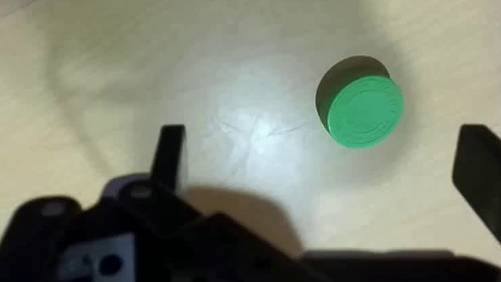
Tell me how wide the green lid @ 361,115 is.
7.1 cm

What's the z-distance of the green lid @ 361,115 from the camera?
42.3 cm

